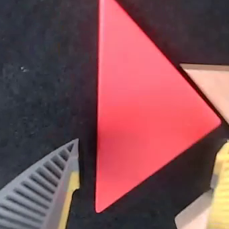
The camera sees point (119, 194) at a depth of 141 millimeters.
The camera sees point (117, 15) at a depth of 106 millimeters.
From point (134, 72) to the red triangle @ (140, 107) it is 15 millimeters.
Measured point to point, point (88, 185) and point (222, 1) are 93 millimeters apart.
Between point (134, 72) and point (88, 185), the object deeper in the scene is point (88, 185).
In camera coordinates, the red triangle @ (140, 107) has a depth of 122 millimeters.
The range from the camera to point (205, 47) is 115 millimeters.
